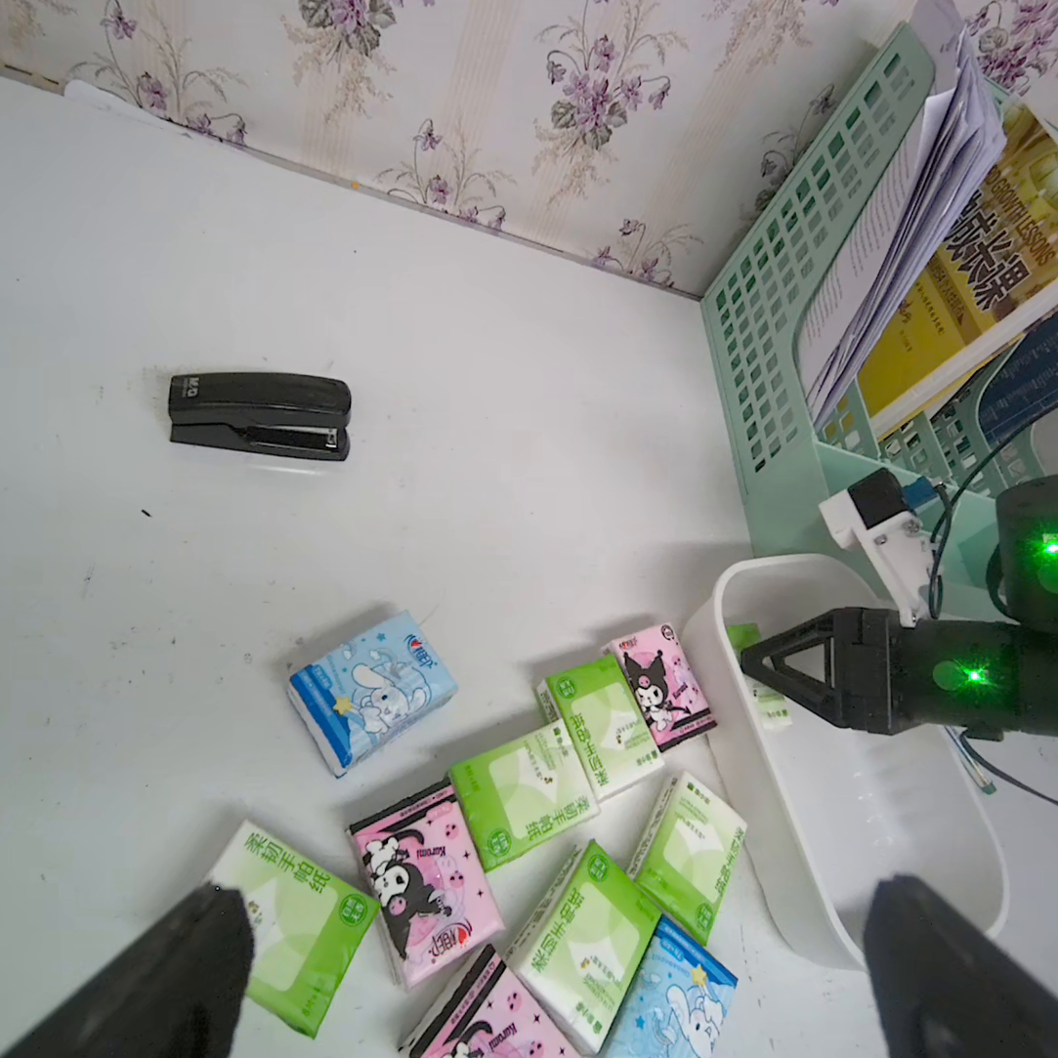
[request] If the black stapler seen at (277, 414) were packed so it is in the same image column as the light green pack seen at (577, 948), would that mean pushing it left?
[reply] No
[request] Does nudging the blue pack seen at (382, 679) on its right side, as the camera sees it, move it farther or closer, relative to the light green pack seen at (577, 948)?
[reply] Farther
